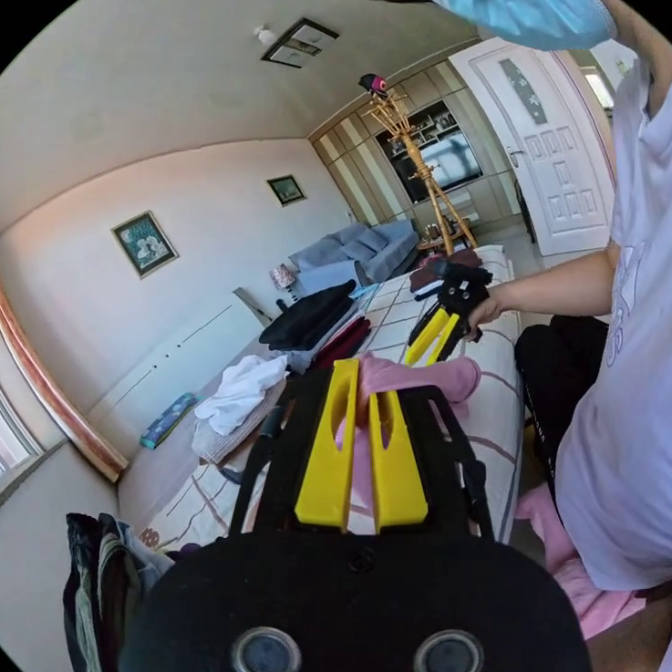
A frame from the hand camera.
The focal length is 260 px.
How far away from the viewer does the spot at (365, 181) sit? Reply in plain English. Roughly 3.9 m.
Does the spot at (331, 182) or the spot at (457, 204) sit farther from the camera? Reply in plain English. Looks like the spot at (331, 182).
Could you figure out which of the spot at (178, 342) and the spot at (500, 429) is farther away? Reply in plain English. I'd go with the spot at (178, 342).
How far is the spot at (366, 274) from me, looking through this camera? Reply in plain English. The camera is 2.7 m from the spot at (366, 274).
